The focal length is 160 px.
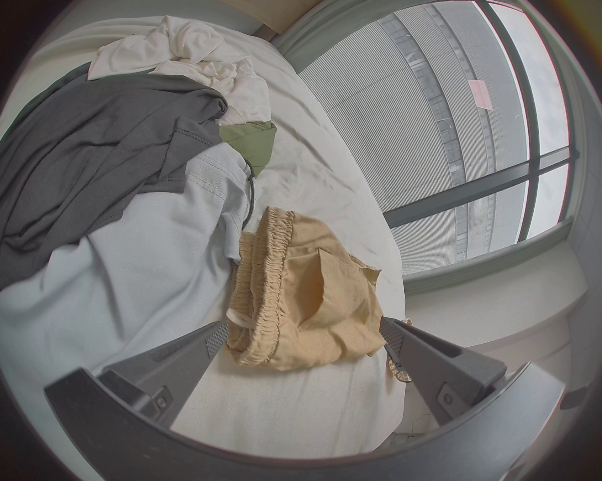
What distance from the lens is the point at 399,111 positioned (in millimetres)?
765

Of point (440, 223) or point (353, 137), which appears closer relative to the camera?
point (353, 137)

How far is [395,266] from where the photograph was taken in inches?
38.29

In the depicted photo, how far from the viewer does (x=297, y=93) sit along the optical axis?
506 mm

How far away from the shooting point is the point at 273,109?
32.3 centimetres

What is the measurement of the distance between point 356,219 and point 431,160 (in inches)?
40.18

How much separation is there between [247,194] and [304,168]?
0.670 feet

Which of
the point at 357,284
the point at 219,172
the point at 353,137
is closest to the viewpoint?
the point at 219,172

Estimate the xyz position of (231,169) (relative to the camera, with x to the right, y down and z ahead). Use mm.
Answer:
(-78, -82, 168)

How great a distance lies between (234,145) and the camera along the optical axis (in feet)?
0.613

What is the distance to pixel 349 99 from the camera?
2.626ft

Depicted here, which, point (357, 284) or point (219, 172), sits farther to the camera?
point (357, 284)

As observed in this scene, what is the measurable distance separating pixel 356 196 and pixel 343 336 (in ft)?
1.730

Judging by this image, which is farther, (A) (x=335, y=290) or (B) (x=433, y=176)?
(B) (x=433, y=176)

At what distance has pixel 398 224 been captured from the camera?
128.6 centimetres

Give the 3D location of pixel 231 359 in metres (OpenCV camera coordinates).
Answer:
(-0.070, 0.121, 0.136)

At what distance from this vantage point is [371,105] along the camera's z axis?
0.794 m

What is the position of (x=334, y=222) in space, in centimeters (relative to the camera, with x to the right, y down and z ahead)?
(8.5, -4.7, 40.1)

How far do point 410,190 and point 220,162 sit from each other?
145.5 centimetres

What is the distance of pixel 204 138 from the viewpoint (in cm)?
13.3

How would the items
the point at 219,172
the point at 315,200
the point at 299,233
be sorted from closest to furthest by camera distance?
the point at 219,172, the point at 299,233, the point at 315,200

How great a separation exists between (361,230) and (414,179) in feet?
3.230

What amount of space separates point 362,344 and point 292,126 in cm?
52.4
